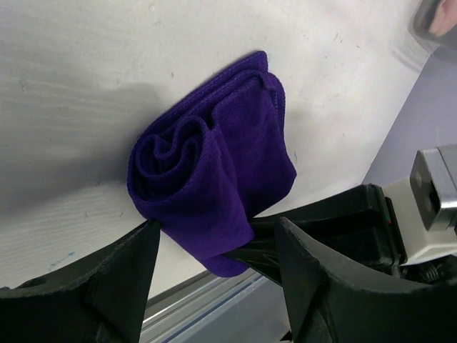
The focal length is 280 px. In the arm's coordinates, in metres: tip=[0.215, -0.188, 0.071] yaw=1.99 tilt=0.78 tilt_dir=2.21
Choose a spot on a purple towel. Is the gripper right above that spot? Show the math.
Purple towel: pixel (210, 164)
Going straight down, the gripper lands at: (206, 210)
Error right in the picture ≈ 0.008 m
Error up in the picture ≈ 0.025 m
Picture right, in the arm's axes = (cos(yaw), sin(yaw)) = (cos(1.99), sin(1.99)) = (-0.407, 0.913)
Picture up, in the arm's axes = (-sin(yaw), cos(yaw)) = (-0.913, -0.407)
Move = error right × picture right + error up × picture up = 0.008 × (-0.407, 0.913) + 0.025 × (-0.913, -0.407) = (-0.026, -0.003) m
Target = tip + move = (0.215, -0.188) + (-0.026, -0.003) = (0.189, -0.191) m
Distance to move = √((-0.026)² + (-0.003)²) = 0.026 m
Lined up (within 0.02 m)? 0.026 ≥ 0.02, so no
